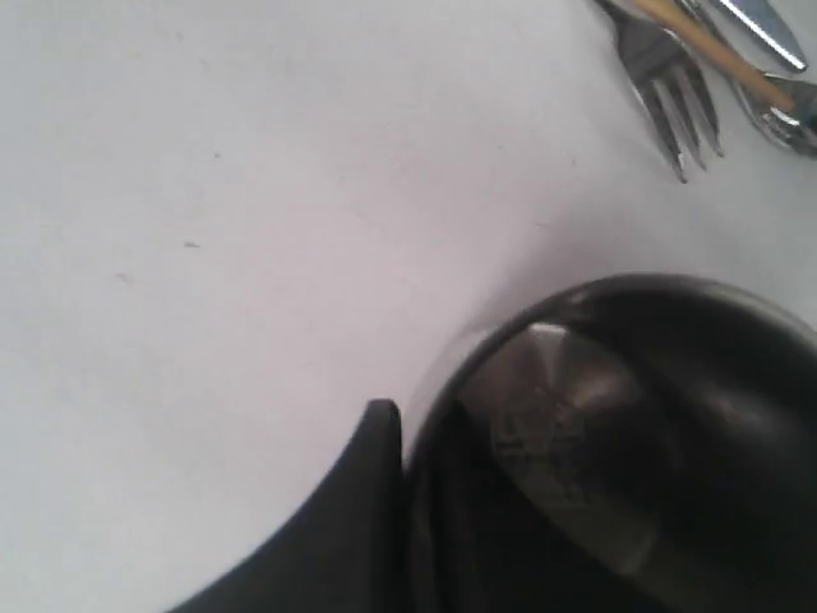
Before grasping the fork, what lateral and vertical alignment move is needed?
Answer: Right 7.8 cm and up 6.6 cm
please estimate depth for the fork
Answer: 20.1 cm
